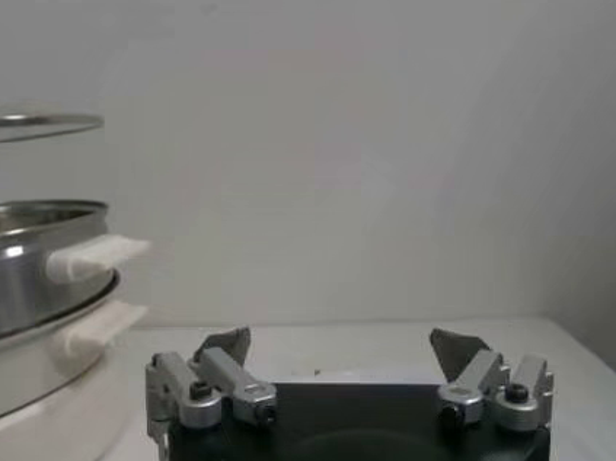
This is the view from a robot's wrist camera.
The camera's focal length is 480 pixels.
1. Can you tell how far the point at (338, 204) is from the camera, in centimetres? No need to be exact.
70
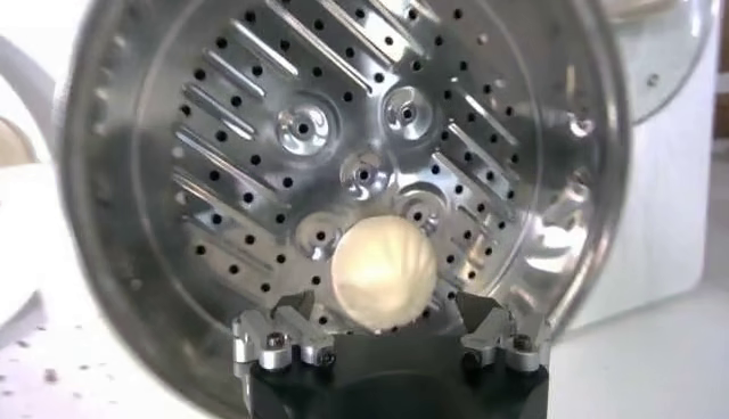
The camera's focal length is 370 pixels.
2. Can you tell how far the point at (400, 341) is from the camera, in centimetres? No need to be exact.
16
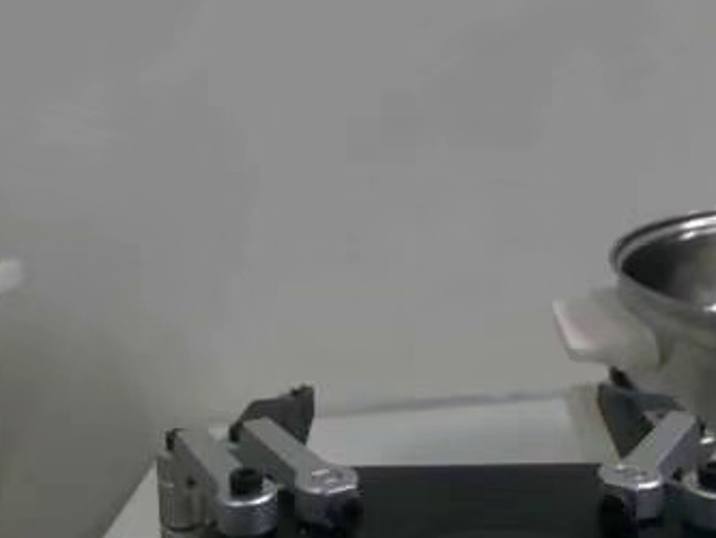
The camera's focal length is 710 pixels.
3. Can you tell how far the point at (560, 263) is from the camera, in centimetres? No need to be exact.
70
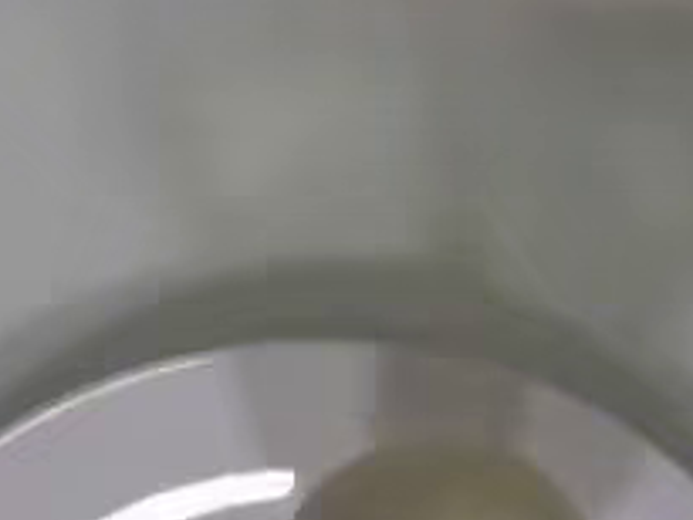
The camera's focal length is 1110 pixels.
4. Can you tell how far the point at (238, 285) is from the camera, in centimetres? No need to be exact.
32
